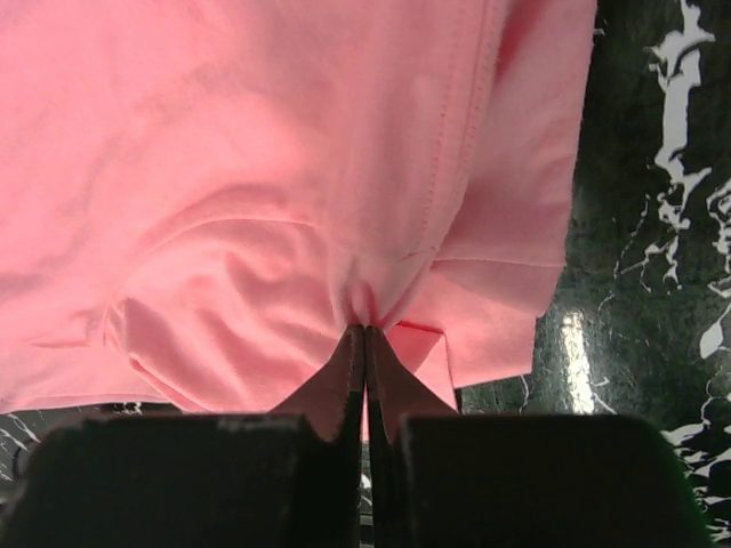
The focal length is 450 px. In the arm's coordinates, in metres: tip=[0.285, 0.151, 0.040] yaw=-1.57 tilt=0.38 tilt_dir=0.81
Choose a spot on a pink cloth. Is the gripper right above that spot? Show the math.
Pink cloth: at (240, 179)
Where the gripper would land: (386, 288)
Error right in the image ≈ -0.052 m
Error up in the image ≈ 0.039 m
Image right, in the arm's axes = (cos(yaw), sin(yaw)) = (cos(-1.57), sin(-1.57)) = (0.001, -1.000)
Image up, in the arm's axes = (-sin(yaw), cos(yaw)) = (1.000, 0.001)
Move = error right × image right + error up × image up = -0.052 × (0.001, -1.000) + 0.039 × (1.000, 0.001) = (0.039, 0.052) m
Goal = tip + move = (0.285, 0.151) + (0.039, 0.052) = (0.324, 0.203) m
Distance to move = √(0.039² + 0.052²) = 0.065 m
Lined up (within 0.02 m)? 0.065 ≥ 0.02, so no
